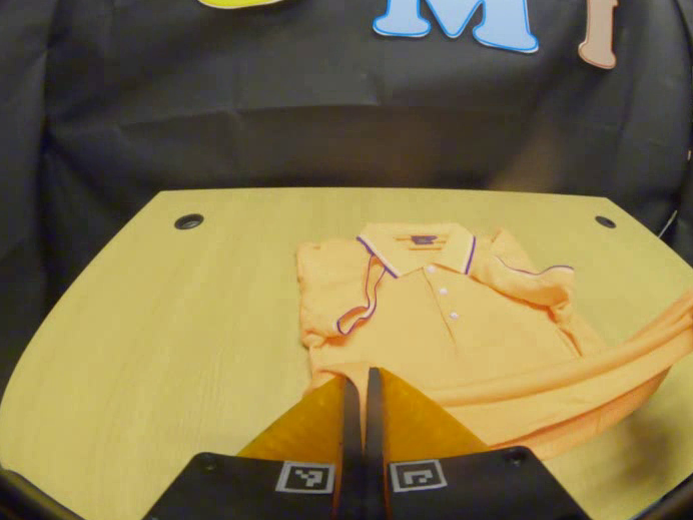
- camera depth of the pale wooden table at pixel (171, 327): 32.1 centimetres
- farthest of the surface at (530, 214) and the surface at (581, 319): The surface at (530, 214)
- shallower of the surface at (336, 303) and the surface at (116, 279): The surface at (336, 303)
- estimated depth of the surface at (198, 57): 51.2 centimetres
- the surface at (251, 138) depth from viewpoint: 62.1 centimetres
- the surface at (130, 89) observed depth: 53.5 centimetres
